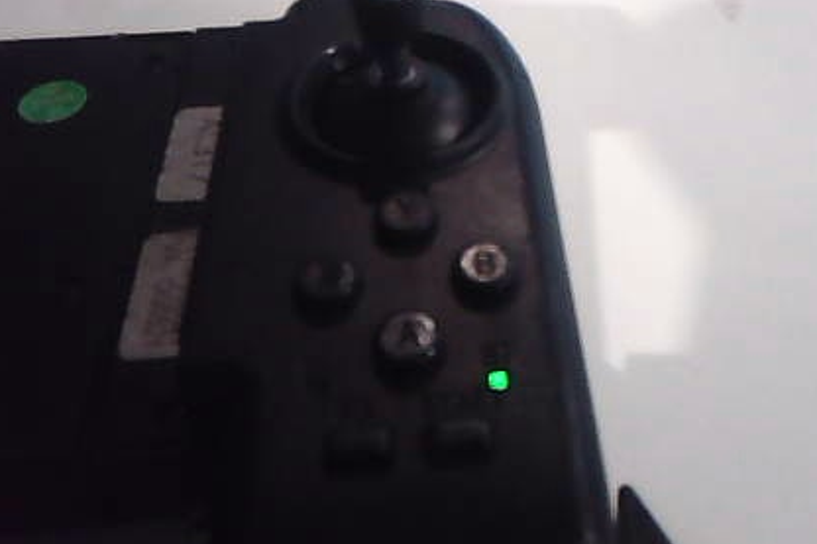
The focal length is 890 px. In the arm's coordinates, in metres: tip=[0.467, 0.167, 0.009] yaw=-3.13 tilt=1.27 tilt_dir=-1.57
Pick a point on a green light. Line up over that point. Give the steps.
Green light: pixel (495, 380)
Where the gripper would land: (422, 495)
Error right in the picture ≈ 0.007 m
Error up in the picture ≈ 0.007 m
Picture right, in the arm's axes = (cos(yaw), sin(yaw)) = (cos(-3.13), sin(-3.13)) = (-1.000, -0.012)
Picture up, in the arm's axes = (-sin(yaw), cos(yaw)) = (0.012, -1.000)
Move = error right × picture right + error up × picture up = 0.007 × (-1.000, -0.012) + 0.007 × (0.012, -1.000) = (-0.007, -0.007) m
New position = tip + move = (0.467, 0.167) + (-0.007, -0.007) = (0.460, 0.160) m
Length of the move = √((-0.007)² + (-0.007)²) = 0.010 m
Lined up already (within 0.02 m)? 0.010 < 0.02, so yes
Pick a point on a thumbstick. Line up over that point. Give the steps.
Thumbstick: pixel (387, 4)
Where the gripper would land: (422, 495)
Error right in the picture ≈ -0.007 m
Error up in the picture ≈ 0.048 m
Picture right, in the arm's axes = (cos(yaw), sin(yaw)) = (cos(-3.13), sin(-3.13)) = (-1.000, -0.012)
Picture up, in the arm's axes = (-sin(yaw), cos(yaw)) = (0.012, -1.000)
Move = error right × picture right + error up × picture up = -0.007 × (-1.000, -0.012) + 0.048 × (0.012, -1.000) = (0.008, -0.048) m
New position = tip + move = (0.467, 0.167) + (0.008, -0.048) = (0.475, 0.119) m
Length of the move = √(0.008² + (-0.048)²) = 0.049 m
Lined up already (within 0.02 m)? 0.049 ≥ 0.02, so no
